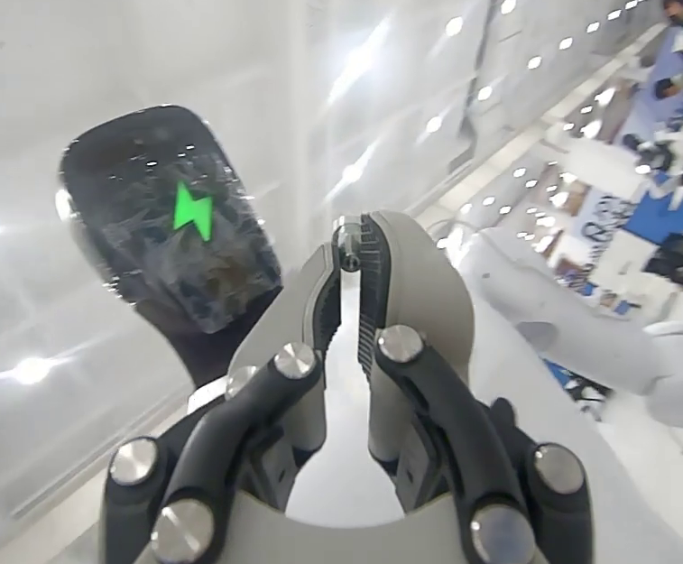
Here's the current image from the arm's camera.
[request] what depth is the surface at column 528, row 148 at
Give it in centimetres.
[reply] about 670.8 cm
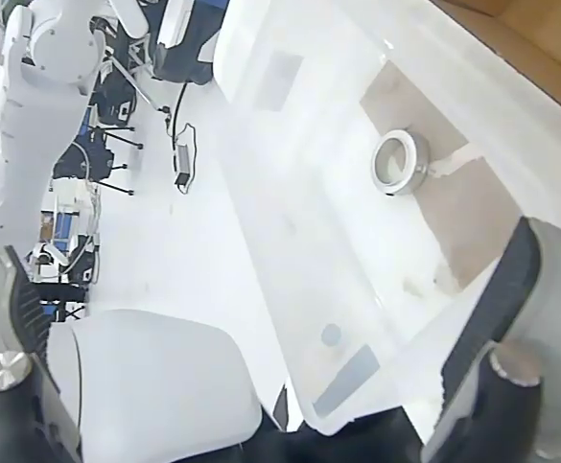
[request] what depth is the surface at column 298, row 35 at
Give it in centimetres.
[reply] about 39.9 cm
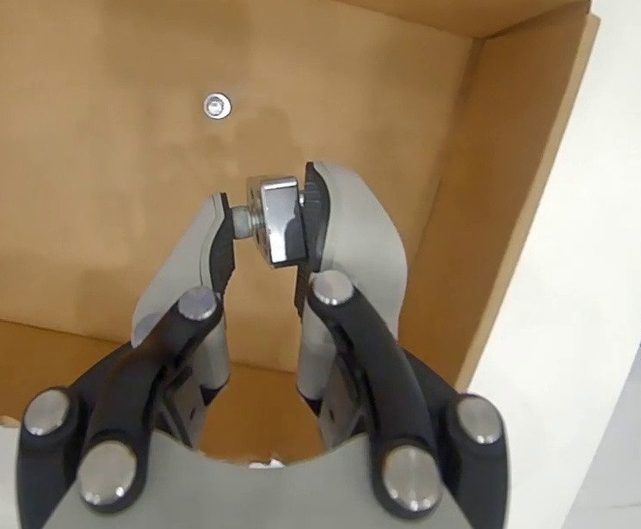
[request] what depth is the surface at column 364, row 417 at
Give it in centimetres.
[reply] about 7.6 cm
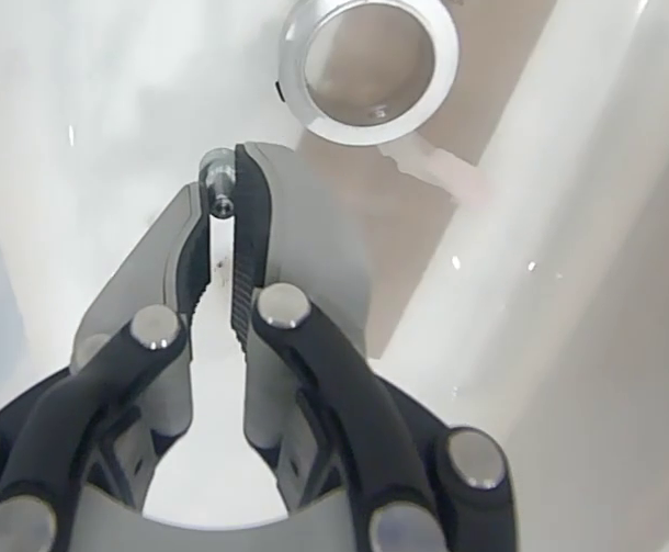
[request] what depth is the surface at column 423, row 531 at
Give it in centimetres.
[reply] about 6.7 cm
